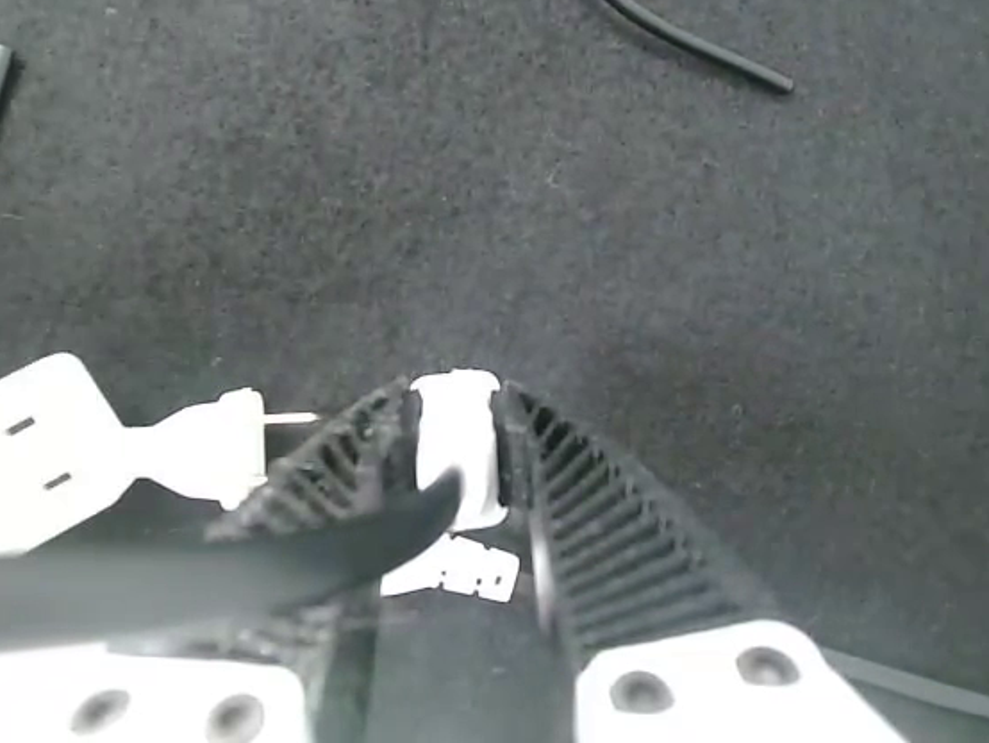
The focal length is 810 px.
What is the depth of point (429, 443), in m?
0.13
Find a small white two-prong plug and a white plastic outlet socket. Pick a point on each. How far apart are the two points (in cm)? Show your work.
Small white two-prong plug: pixel (457, 456), depth ≈ 12.7 cm
White plastic outlet socket: pixel (33, 452), depth ≈ 16.8 cm
Difference across the image ≈ 9.1 cm
Depth difference = 16.8 − 12.7 = 4.1 cm
Straight-line distance = √(difference across the image² + depth difference²) = √(9.1² + 4.1²) = 10.0 cm
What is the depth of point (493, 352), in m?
0.18
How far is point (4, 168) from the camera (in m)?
0.19
